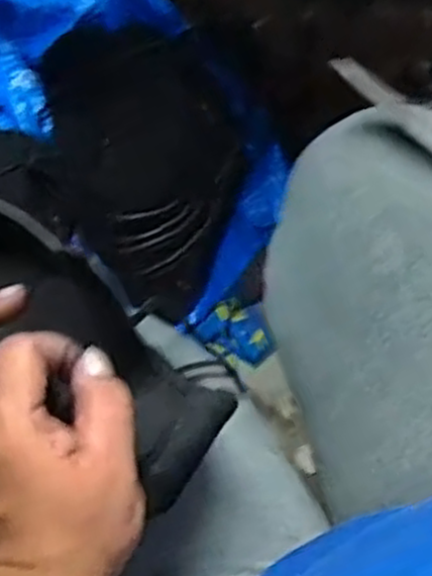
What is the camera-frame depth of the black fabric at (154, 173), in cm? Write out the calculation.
Opposite edges: (102, 26), (175, 321)
Real size across the line of sight ~ 30.2 cm
Apparent size = sqrt((175 - 102)**2 + (321 - 26)**2) = 304 px
Focal length ~ 780 px
Depth = focal length * real size / apparent size = 780 * 30.2 / 304 = 77.5 cm
